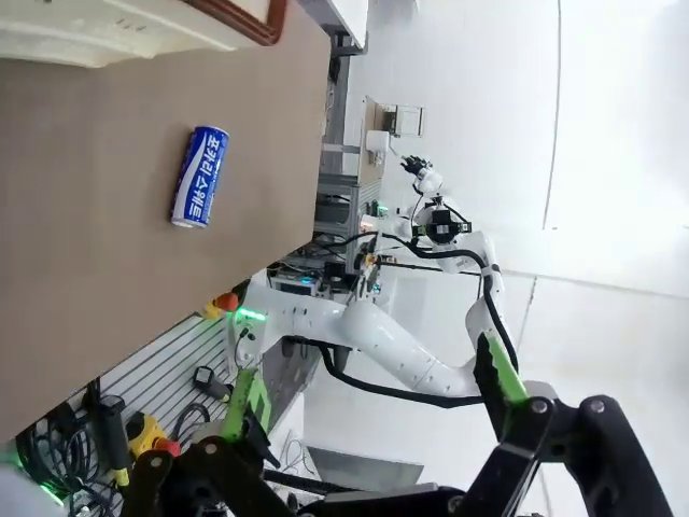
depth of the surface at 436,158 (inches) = 159
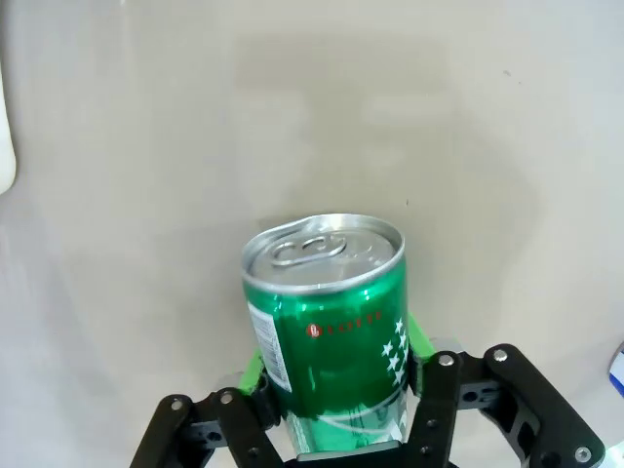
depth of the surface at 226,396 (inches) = 4
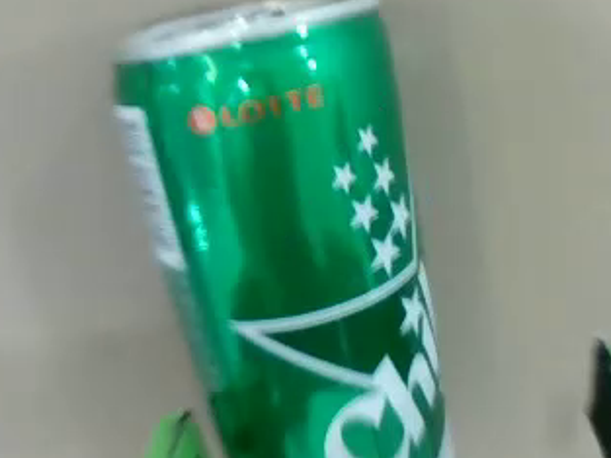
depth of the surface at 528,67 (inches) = 6
